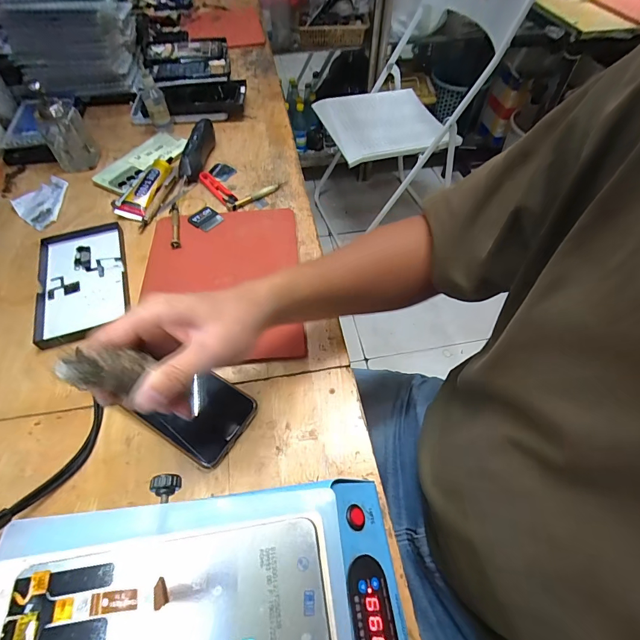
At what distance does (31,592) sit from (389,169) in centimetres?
169.3

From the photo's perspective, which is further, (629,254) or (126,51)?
(126,51)

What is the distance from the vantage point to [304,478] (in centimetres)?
34.5

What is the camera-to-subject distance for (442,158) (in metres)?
1.499

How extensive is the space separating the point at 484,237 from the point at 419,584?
42.5cm

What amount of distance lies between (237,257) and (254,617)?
15.12 inches

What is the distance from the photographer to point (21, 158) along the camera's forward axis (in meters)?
0.580

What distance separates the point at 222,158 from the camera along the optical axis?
60.2 centimetres

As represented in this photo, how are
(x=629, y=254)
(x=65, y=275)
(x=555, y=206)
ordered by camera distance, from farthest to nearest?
1. (x=65, y=275)
2. (x=555, y=206)
3. (x=629, y=254)

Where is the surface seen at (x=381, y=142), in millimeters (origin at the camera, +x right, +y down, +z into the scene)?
(183, -530, 1092)

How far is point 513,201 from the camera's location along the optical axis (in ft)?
0.971

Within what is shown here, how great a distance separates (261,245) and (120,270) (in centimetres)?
18.4

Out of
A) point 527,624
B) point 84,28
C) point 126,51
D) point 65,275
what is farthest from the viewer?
point 126,51

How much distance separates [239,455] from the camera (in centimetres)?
35.5

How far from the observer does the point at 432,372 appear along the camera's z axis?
1.190 m

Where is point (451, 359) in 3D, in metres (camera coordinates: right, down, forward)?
(0.424, 0.127, 1.177)

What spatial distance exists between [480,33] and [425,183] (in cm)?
58.6

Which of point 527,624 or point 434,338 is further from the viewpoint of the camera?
point 434,338

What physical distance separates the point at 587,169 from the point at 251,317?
24.6cm

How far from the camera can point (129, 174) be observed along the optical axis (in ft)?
1.857

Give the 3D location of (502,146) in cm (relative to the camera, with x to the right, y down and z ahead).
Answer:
(74.1, -70.4, 148.7)

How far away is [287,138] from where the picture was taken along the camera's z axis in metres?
0.628
